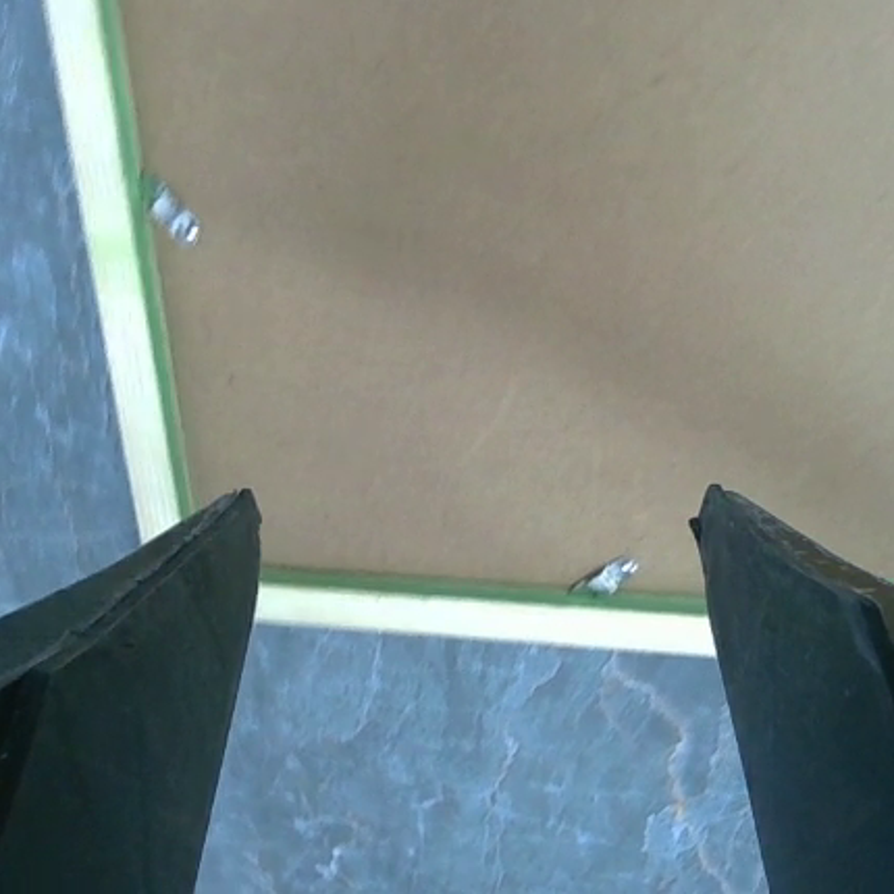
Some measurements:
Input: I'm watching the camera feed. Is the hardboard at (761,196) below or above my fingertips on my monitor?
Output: In the photo, the hardboard at (761,196) is above the fingertips.
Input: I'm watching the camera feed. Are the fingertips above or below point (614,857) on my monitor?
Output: The fingertips appear above point (614,857) in the picture.
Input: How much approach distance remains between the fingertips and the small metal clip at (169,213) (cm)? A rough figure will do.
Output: 13 centimeters along the approach axis.
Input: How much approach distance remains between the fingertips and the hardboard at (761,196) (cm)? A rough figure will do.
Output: 12 centimeters along the approach axis.
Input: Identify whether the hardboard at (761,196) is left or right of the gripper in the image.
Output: I'm going with right.
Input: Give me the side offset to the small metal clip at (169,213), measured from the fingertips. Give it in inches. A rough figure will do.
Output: Just about 4 inches left.
